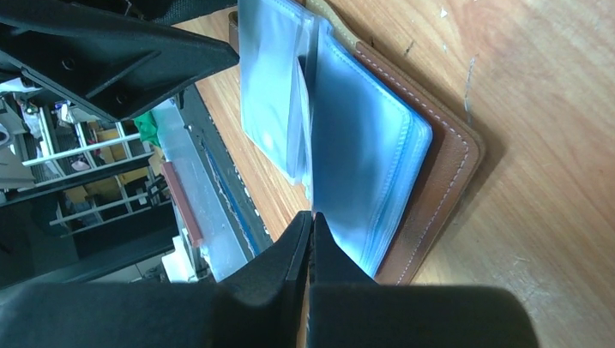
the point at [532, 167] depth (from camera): 9.0 centimeters
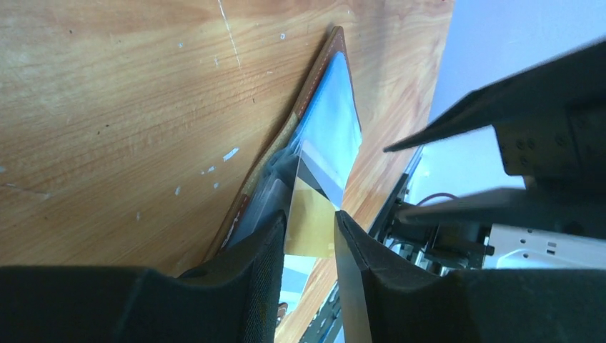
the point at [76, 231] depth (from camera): 7.6 centimeters
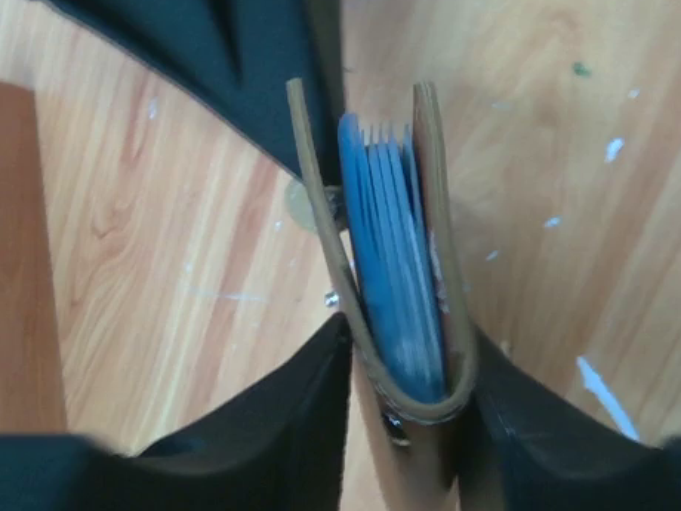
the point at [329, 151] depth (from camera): 15.7 centimeters
